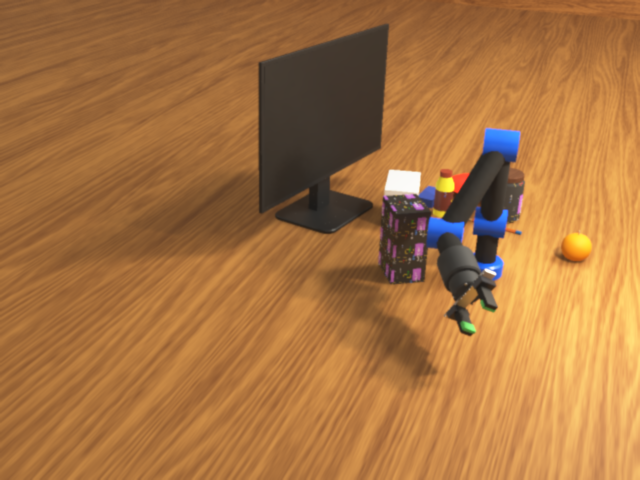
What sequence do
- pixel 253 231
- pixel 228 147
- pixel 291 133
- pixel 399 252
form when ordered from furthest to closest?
pixel 228 147
pixel 253 231
pixel 291 133
pixel 399 252

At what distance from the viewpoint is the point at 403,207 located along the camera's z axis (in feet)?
5.227

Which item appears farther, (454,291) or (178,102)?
(178,102)

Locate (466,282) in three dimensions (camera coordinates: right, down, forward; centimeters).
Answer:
(25.3, 7.3, 137.0)

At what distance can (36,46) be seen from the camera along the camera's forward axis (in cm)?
345.8

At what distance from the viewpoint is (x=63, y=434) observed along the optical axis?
1.191m

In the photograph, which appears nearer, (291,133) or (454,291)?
(454,291)

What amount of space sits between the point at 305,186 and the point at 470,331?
2.075 ft

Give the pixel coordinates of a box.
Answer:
(404,238)

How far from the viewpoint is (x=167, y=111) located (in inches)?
104.85

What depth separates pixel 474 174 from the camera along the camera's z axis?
1502 millimetres

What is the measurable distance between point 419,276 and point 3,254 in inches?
35.04

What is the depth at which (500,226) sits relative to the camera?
1.606m

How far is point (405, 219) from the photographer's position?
1.575 m

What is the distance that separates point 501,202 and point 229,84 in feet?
5.434

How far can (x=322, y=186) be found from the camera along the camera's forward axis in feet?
6.315

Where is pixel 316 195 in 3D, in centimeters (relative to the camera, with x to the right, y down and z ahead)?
(-0.8, -10.8, 191.8)

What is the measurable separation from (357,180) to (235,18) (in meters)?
2.316
